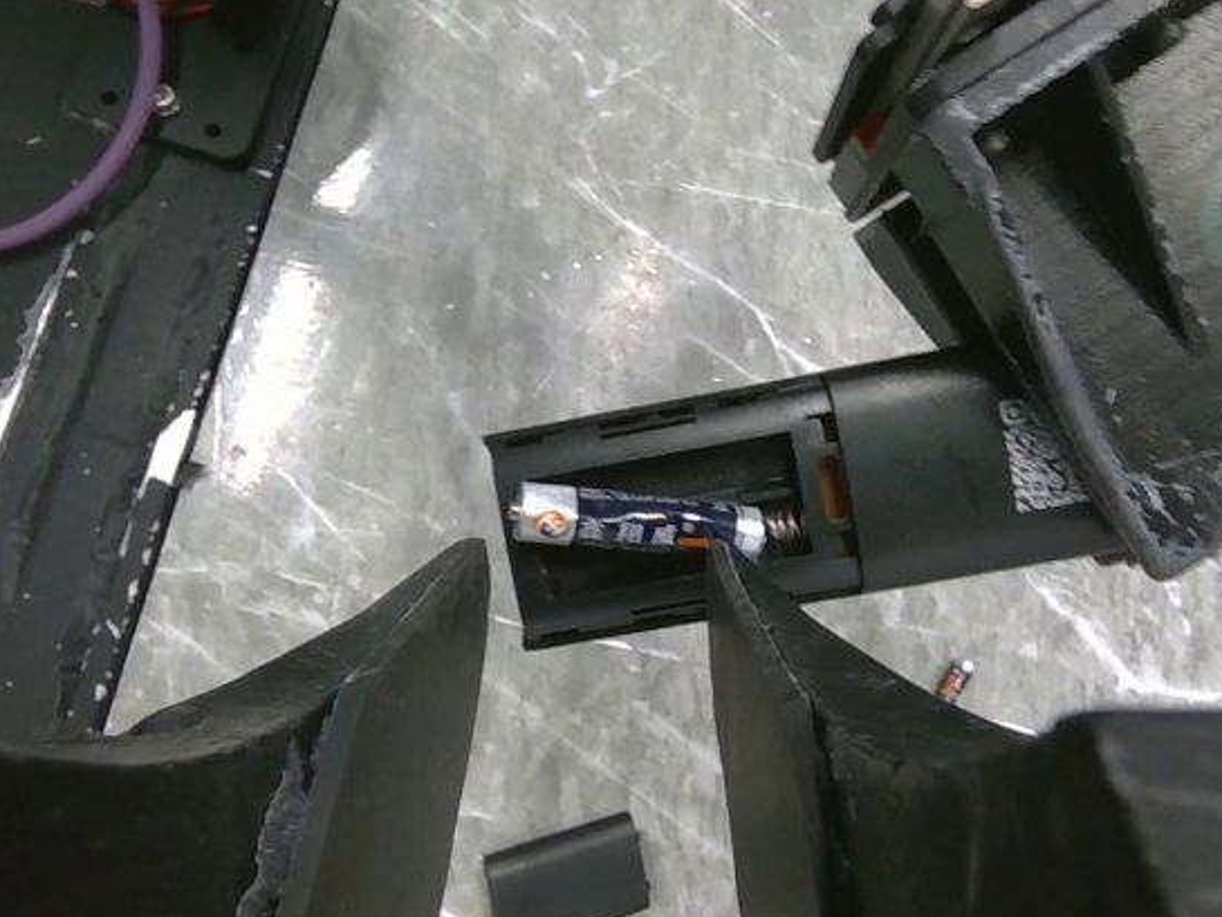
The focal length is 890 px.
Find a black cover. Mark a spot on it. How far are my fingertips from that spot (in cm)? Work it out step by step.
Where the fingertips would meet: pixel (592, 566), depth ~ 14.9 cm
Black cover: pixel (570, 882), depth ~ 34.6 cm
Ahead = object depth - fingertip depth = 34.6 - 14.9 = 19.7 cm
Right of the fingertips ~ -1.6 cm
Down from the fingertips ~ 14.9 cm
Distance = sqrt(ahead**2 + right**2 + down**2) = sqrt(19.7**2 + (-1.6)**2 + 14.9**2) = 24.8 cm
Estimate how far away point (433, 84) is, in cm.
39.2
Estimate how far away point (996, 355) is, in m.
0.149
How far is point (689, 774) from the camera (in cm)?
37.1
